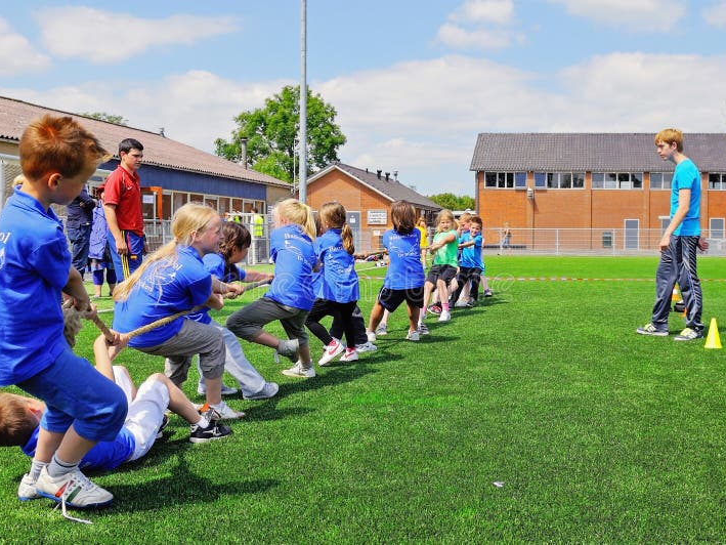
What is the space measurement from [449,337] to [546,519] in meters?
5.92

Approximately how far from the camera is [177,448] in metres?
4.52

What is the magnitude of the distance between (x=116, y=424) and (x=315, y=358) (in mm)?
4524

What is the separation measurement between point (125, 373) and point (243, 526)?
1.74m

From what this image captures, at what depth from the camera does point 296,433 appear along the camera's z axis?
187 inches

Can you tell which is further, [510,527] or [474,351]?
[474,351]

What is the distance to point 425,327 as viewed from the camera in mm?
9793

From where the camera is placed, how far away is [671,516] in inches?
131

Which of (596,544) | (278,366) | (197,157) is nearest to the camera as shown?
(596,544)

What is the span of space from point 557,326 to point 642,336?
128 centimetres

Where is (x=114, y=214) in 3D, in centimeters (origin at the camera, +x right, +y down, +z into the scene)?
(-249, -58, 762)

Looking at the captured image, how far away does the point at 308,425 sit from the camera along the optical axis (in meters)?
4.95

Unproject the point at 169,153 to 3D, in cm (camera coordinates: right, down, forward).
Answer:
(-955, -589, 3759)

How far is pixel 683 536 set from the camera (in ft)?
10.3

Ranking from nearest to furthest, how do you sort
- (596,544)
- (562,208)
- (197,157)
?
(596,544), (197,157), (562,208)

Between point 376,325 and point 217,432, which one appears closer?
point 217,432

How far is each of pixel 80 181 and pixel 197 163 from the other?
36.3m

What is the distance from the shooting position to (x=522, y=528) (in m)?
3.22

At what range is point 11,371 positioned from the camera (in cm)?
309

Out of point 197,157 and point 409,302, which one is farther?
point 197,157

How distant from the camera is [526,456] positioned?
4213 millimetres

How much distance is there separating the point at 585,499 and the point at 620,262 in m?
33.3

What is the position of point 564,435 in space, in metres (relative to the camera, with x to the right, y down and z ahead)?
(1.24, 1.00, 4.63)
